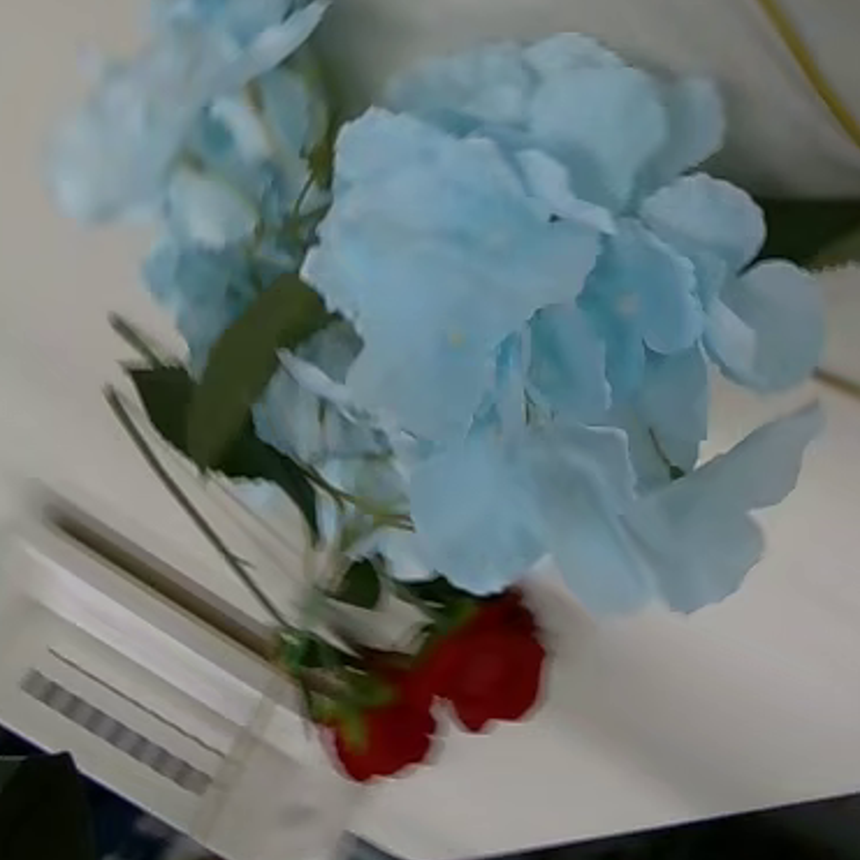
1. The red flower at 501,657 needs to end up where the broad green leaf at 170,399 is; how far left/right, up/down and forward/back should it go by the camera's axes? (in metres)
left: 0.145 m, up: 0.148 m, back: 0.106 m
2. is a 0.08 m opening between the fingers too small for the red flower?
no
